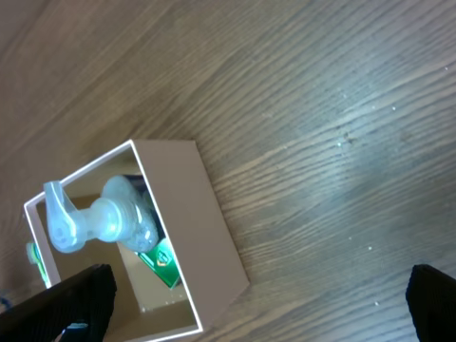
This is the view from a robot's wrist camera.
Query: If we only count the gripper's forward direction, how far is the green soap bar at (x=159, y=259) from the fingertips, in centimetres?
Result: about 22.4 cm
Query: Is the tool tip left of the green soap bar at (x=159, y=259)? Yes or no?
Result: no
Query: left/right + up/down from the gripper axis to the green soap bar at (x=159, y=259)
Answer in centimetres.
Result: left 12.1 cm, down 18.5 cm
